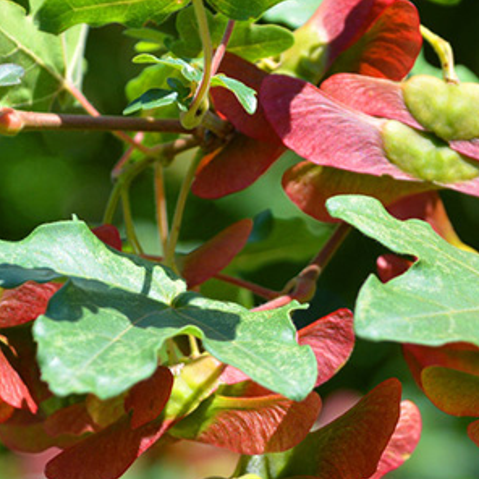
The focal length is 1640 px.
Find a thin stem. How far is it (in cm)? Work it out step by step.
Pixel: (180, 212)
Edges: (167, 264), (199, 151)
Span in the image = √((199 − 167)² + (264 − 151)²) = 117 px
True span ≈ 1.6 cm
Depth = focal length × true span ÷ span in the image = 1640 × 1.6 ÷ 117 = 22.4 cm
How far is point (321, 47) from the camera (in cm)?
22.7
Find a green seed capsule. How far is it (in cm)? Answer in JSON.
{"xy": [453, 107], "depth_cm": 21.2}
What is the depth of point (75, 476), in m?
0.197
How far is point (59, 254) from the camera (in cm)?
19.0
